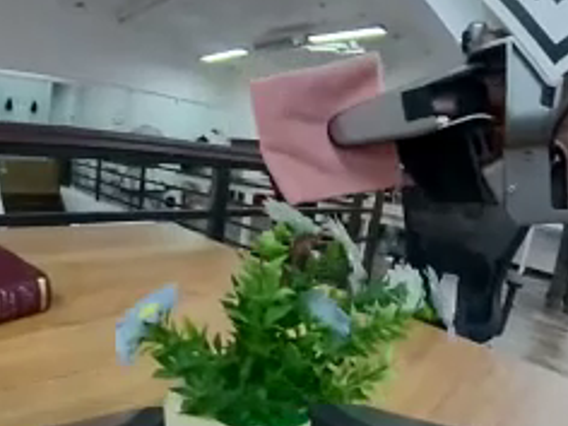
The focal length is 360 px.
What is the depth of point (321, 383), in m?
0.170
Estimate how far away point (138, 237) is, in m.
0.801
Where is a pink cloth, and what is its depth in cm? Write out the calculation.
Position in the image: (294, 104)
Opposite edges: (313, 69), (338, 196)
Apparent size = sqrt((338 - 313)^2 + (196 - 69)^2) = 129 px
True size: about 9.5 cm
Distance = focal length * true size / apparent size = 360 * 9.5 / 129 = 26.5 cm
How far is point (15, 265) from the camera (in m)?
0.393
